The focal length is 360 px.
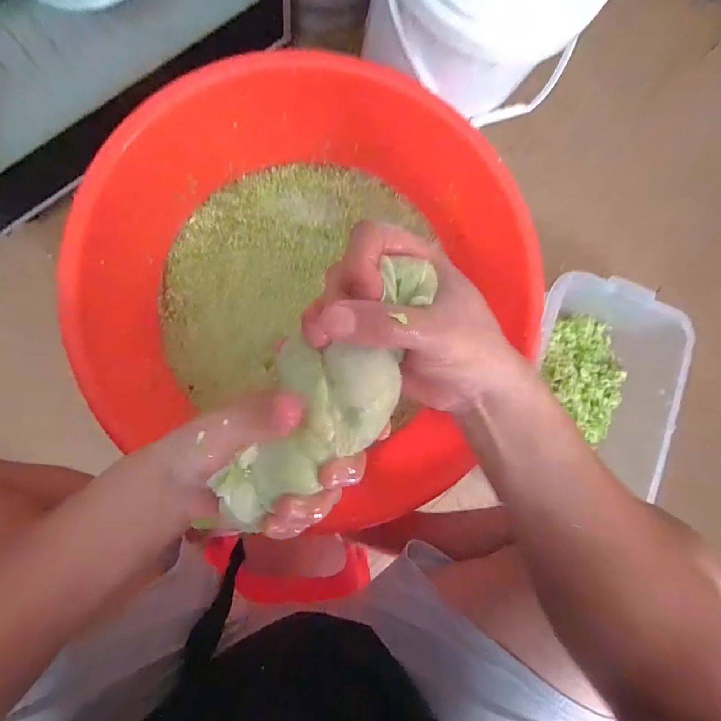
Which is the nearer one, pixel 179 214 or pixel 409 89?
pixel 409 89

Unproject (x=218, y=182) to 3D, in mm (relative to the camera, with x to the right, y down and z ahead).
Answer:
(-249, -313, 614)

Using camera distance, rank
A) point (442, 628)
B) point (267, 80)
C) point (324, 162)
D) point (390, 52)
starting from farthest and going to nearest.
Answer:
1. point (324, 162)
2. point (390, 52)
3. point (267, 80)
4. point (442, 628)

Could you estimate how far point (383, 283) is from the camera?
0.18 metres

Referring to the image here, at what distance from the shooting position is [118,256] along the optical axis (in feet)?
1.63

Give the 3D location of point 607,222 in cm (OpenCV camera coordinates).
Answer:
(63.1, -35.4, 93.1)

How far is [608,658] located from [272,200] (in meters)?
0.71

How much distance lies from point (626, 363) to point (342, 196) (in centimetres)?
59.8

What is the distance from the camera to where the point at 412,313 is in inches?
6.70

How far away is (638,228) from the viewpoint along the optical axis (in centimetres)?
88.6

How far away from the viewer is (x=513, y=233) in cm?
54.2

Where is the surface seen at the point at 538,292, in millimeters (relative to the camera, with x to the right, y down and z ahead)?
(263, -103, 539)

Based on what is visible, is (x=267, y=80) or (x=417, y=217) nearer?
(x=267, y=80)

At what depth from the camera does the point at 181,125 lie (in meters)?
0.50

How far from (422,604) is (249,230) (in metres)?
0.62

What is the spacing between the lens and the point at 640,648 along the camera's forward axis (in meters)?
0.23

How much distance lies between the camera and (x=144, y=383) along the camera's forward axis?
533 mm

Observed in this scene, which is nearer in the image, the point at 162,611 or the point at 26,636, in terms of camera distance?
the point at 26,636

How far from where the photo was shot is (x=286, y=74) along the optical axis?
0.51 m

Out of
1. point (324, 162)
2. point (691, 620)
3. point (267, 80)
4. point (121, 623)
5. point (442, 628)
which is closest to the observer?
point (691, 620)

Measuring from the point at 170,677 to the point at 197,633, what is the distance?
3.6cm

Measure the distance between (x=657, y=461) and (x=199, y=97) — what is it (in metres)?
0.88

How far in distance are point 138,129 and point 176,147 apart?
0.07 metres
